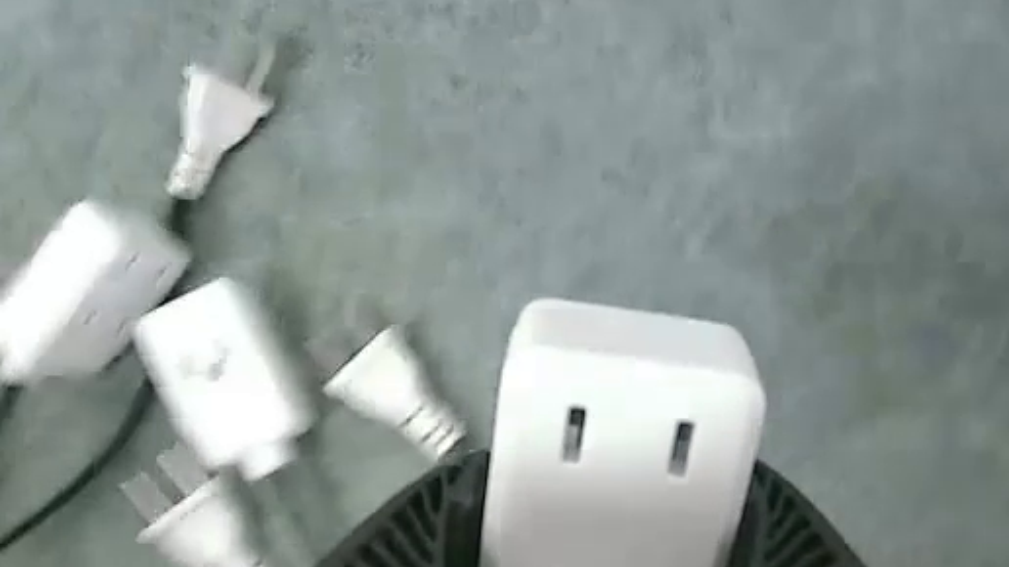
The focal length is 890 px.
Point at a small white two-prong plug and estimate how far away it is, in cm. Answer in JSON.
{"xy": [376, 374], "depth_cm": 26.5}
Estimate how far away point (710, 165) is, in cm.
27.6
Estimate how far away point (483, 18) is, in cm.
28.9
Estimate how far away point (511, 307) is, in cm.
27.7
